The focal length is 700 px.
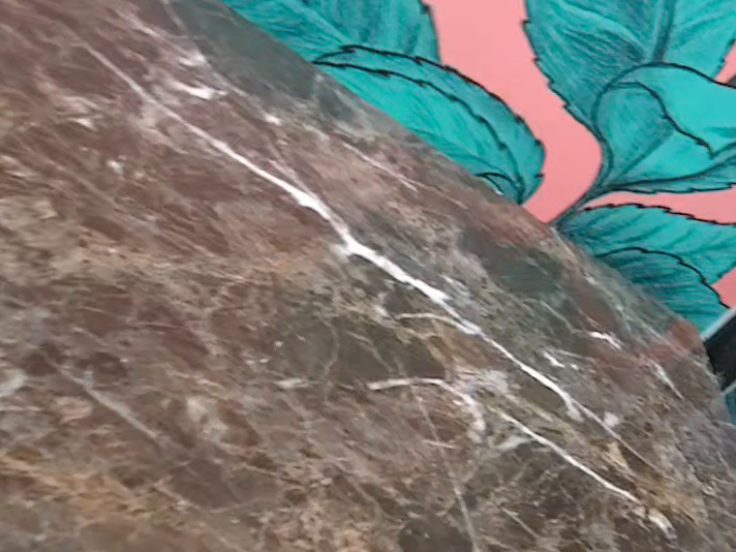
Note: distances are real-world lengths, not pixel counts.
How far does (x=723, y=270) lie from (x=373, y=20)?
312 millimetres

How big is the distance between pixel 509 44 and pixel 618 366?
0.206 metres

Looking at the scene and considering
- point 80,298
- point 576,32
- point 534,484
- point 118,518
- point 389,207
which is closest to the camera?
point 118,518

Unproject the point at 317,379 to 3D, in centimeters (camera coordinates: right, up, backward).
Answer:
(-1.7, -3.7, -25.3)

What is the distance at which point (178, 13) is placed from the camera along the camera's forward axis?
387mm

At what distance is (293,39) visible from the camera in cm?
47.6

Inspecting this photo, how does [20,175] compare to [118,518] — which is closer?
[118,518]

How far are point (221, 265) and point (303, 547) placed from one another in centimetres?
11.0

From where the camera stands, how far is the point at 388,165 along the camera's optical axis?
1.314ft

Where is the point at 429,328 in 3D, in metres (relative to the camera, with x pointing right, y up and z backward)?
(0.029, -0.024, -0.314)

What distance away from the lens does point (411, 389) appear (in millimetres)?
277

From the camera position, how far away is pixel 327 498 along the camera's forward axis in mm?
217

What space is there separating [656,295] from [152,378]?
17.48 inches

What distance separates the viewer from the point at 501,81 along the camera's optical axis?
18.78 inches

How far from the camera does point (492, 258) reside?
0.395 m

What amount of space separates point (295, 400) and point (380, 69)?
0.291m

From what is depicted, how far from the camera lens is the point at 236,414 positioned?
0.223 metres

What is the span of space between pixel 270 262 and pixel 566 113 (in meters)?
0.280

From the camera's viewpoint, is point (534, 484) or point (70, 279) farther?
point (534, 484)

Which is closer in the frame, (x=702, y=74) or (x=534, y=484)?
(x=534, y=484)

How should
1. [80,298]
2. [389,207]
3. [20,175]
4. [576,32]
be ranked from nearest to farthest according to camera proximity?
[80,298], [20,175], [389,207], [576,32]

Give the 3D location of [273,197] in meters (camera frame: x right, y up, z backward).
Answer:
(-0.039, 0.029, -0.318)

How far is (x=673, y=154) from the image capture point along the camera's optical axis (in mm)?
488
